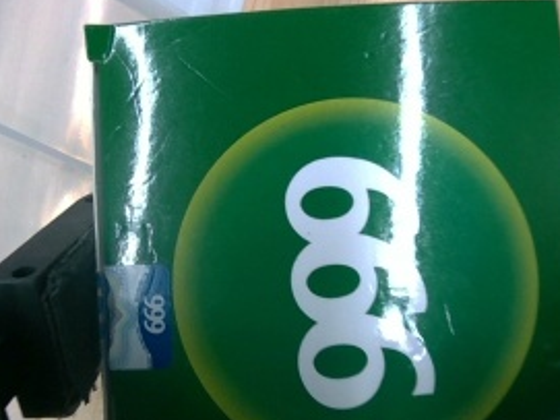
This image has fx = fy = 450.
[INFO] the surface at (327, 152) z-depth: 0.074 meters.
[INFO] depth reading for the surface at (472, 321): 0.072 meters.
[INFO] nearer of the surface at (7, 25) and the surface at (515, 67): The surface at (515, 67).
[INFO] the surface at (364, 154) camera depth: 0.074 meters.
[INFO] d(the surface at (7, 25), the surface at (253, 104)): 0.121 meters.
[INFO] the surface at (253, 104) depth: 0.075 meters.
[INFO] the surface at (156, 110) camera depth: 0.075 meters.
